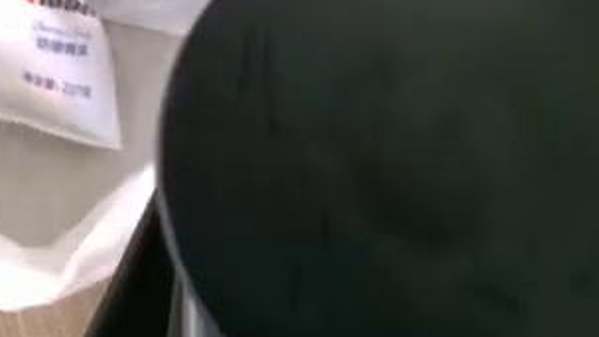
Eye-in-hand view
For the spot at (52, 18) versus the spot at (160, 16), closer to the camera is the spot at (52, 18).
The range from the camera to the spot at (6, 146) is 11.4 inches.
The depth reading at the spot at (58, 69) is 10.9 inches.
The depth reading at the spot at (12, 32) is 10.5 inches.
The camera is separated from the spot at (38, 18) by 10.5 inches.
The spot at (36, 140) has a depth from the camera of 11.6 inches.
